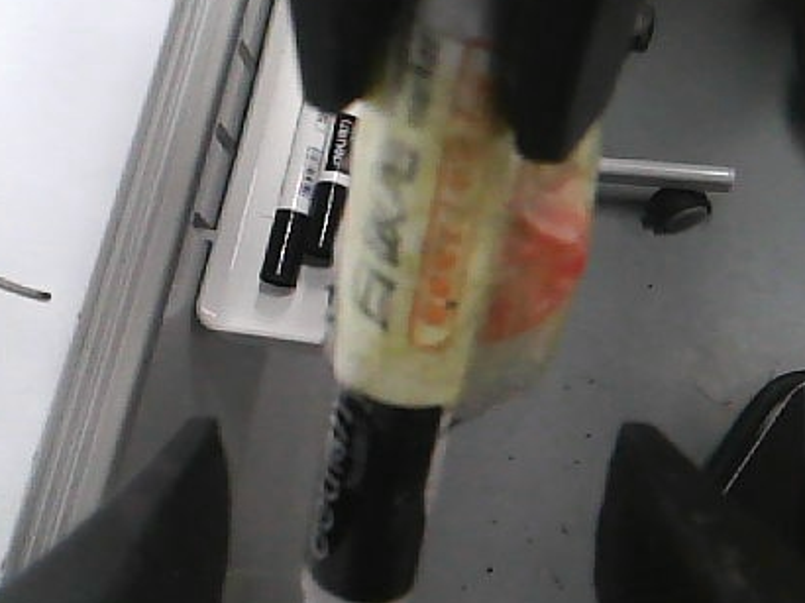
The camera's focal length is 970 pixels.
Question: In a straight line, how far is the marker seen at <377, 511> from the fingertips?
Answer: The fingertips are 0.7 cm from the marker seen at <377, 511>.

